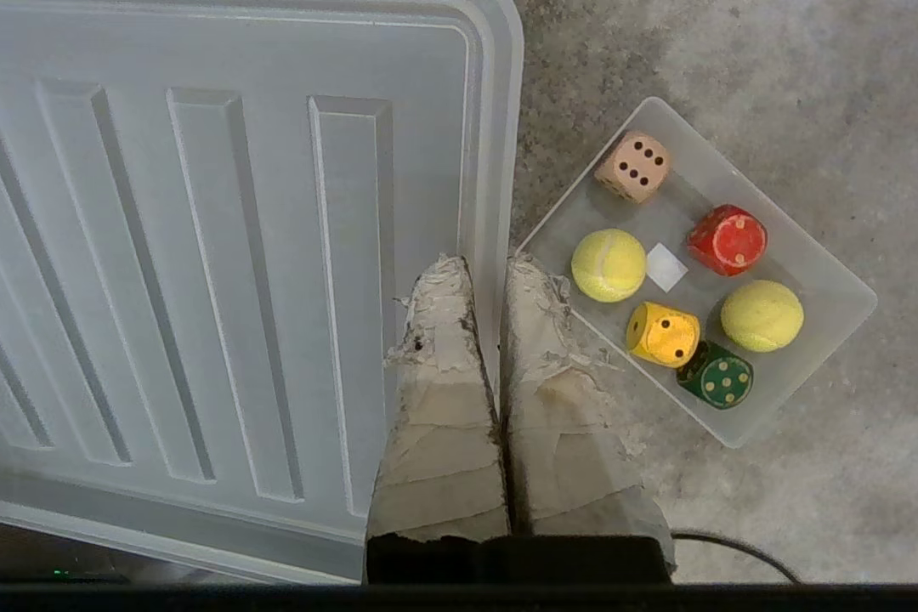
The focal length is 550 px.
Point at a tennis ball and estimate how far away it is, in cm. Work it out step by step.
Position in the image: (610, 257)
Endpoints: (571, 265), (645, 265)
Size in the image = 645 - 571 = 74 px
Real size: about 6.3 cm
Depth = focal length * real size / size in the image = 550 * 6.3 / 74 = 46.8 cm
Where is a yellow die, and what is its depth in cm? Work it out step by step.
Position in the image: (663, 328)
Endpoints: (628, 324), (695, 346)
Size in the image = sqrt((695 - 628)^2 + (346 - 324)^2) = 71 px
Real size: about 6.0 cm
Depth = focal length * real size / size in the image = 550 * 6.0 / 71 = 46.5 cm
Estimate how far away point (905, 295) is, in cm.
52.1
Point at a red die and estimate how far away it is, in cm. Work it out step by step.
Position in the image: (728, 239)
Endpoints: (705, 264), (753, 216)
Size in the image = sqrt((753 - 705)^2 + (264 - 216)^2) = 68 px
Real size: about 5.6 cm
Depth = focal length * real size / size in the image = 550 * 5.6 / 68 = 45.3 cm
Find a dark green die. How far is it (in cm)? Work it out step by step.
Position in the image: (716, 372)
Endpoints: (690, 360), (746, 394)
Size in the image = sqrt((746 - 690)^2 + (394 - 360)^2) = 66 px
Real size: about 5.7 cm
Depth = focal length * real size / size in the image = 550 * 5.7 / 66 = 47.5 cm
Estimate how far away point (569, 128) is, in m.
0.52
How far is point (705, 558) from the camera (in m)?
0.57
